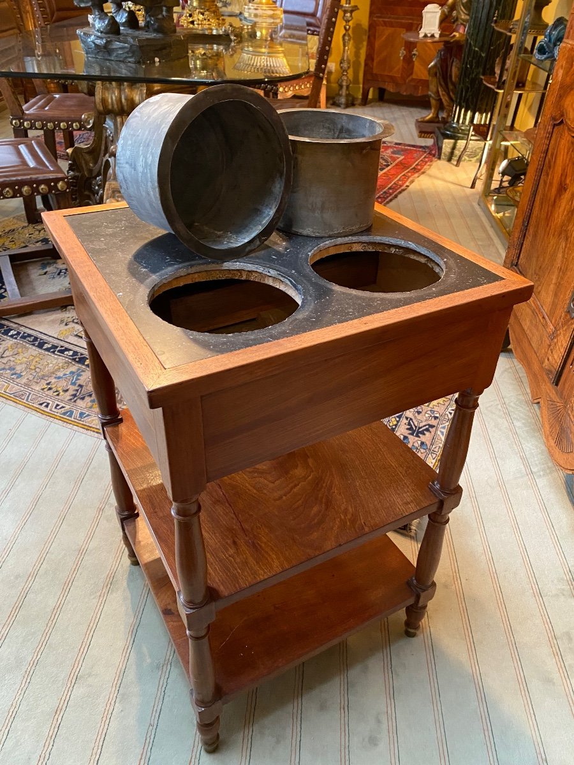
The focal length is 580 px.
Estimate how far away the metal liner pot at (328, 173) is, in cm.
94.9
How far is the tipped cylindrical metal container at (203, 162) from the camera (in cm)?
91.7
